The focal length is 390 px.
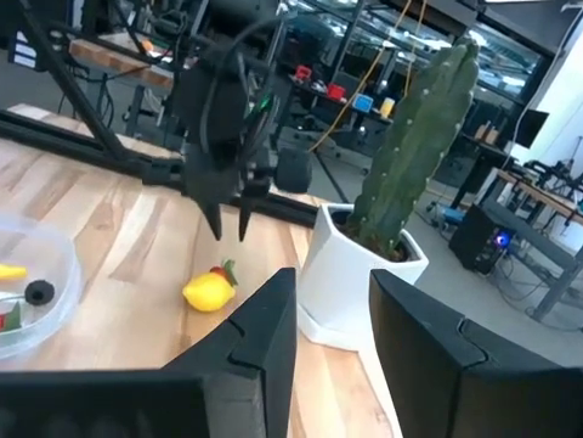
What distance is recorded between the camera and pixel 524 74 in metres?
4.71

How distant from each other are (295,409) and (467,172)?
4.86 m

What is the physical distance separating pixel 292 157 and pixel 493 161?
439.5 cm

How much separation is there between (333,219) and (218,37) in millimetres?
254

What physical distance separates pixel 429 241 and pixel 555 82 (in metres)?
2.68

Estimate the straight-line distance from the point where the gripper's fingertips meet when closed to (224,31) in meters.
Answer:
0.28

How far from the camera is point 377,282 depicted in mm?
100

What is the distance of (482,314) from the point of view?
275.2 cm

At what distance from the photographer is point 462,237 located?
11.747 ft

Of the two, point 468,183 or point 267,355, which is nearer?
point 267,355

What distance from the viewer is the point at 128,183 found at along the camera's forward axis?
65.6 cm

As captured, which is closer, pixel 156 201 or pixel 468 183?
pixel 156 201

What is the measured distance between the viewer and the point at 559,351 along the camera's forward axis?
266.7 centimetres

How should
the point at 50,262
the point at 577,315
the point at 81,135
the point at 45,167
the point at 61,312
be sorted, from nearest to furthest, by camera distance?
the point at 61,312 < the point at 50,262 < the point at 45,167 < the point at 81,135 < the point at 577,315

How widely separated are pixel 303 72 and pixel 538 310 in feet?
10.45

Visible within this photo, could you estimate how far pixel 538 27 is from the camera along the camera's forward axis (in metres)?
4.56

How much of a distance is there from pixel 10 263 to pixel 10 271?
22 mm

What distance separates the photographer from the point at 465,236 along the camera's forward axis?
11.668ft

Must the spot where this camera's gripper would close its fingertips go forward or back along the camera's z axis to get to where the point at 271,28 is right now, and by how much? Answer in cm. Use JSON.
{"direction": "forward", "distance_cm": 21.8}

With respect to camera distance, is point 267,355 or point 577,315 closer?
point 267,355

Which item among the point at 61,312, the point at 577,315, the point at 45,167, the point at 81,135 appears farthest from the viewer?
the point at 577,315

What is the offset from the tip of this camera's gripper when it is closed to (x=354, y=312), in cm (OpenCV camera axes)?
(5.8, 9.0, 35.0)

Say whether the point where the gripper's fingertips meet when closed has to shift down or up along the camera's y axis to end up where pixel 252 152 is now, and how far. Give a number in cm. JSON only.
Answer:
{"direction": "up", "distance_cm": 8.1}

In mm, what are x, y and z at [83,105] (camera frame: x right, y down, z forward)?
(-325, -178, 628)

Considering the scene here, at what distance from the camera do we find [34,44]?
0.59 m

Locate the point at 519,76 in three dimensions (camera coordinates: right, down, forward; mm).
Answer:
(2801, -1754, 4729)

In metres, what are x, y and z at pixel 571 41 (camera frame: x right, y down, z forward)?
(3.226, -2.035, 4.396)
